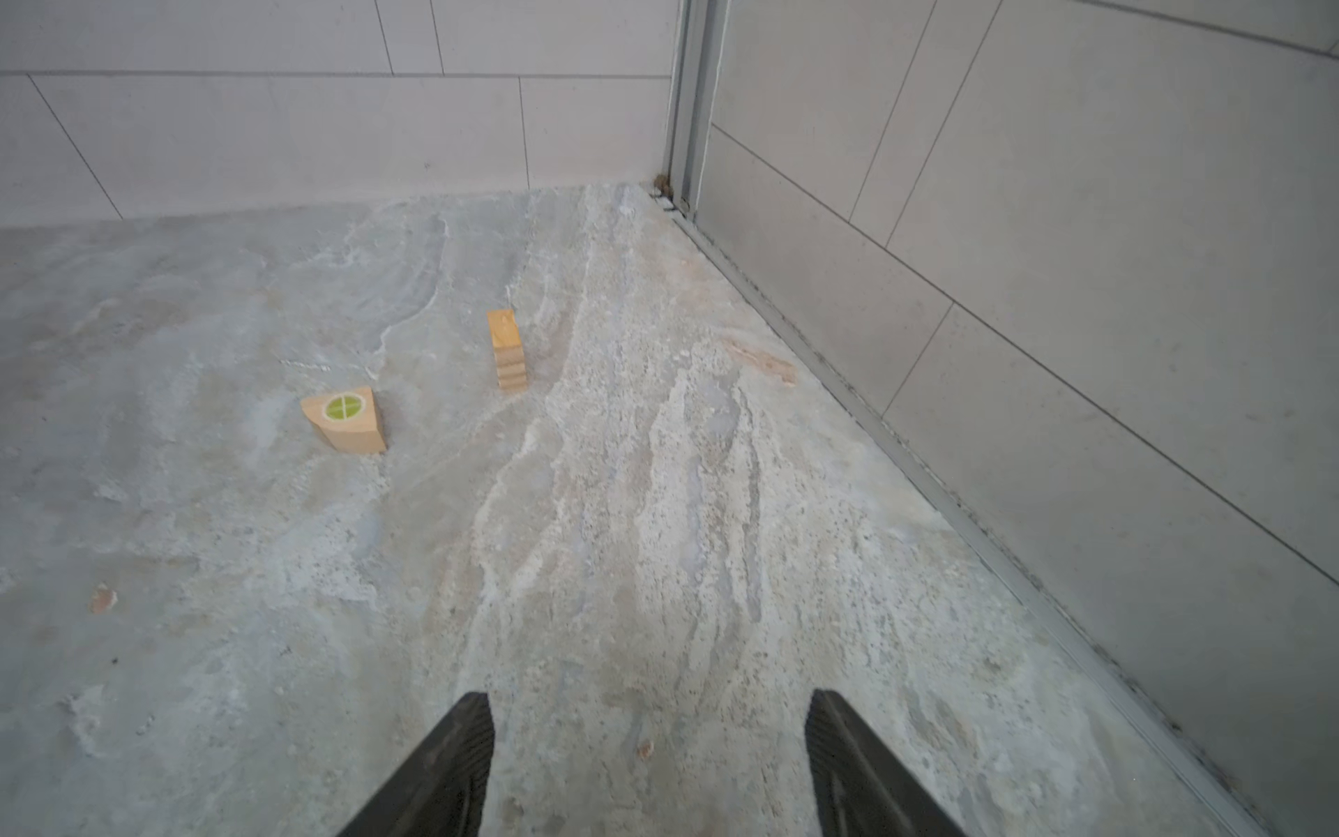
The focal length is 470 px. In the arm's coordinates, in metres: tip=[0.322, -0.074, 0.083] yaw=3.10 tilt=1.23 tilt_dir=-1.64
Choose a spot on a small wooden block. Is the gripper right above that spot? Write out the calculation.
Small wooden block: pixel (341, 413)
Where the gripper would land: (622, 797)
Error right in the image ≈ -0.137 m
Error up in the image ≈ 0.136 m
Image right, in the arm's axes = (cos(yaw), sin(yaw)) = (cos(3.10), sin(3.10)) = (-0.999, 0.042)
Image up, in the arm's axes = (-sin(yaw), cos(yaw)) = (-0.042, -0.999)
Move = error right × image right + error up × image up = -0.137 × (-0.999, 0.042) + 0.136 × (-0.042, -0.999) = (0.131, -0.142) m
New position = tip + move = (0.322, -0.074) + (0.131, -0.142) = (0.453, -0.216) m
Length of the move = √(0.131² + (-0.142)²) = 0.193 m
Lined up (within 0.02 m)? 0.193 ≥ 0.02, so no
